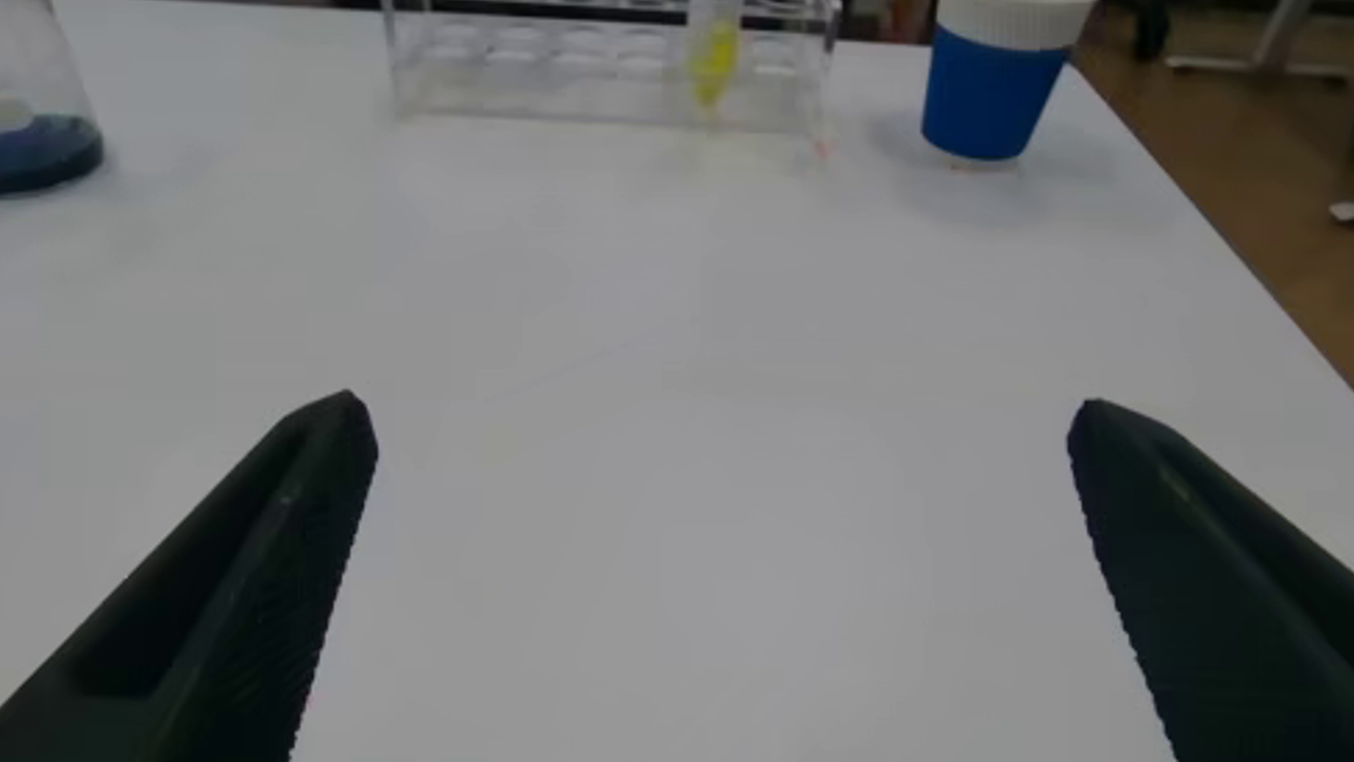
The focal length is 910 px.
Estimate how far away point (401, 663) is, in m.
0.247
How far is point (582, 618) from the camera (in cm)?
26.1
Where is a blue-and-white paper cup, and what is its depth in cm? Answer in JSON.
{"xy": [1016, 9], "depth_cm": 42.8}
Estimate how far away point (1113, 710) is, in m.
0.248
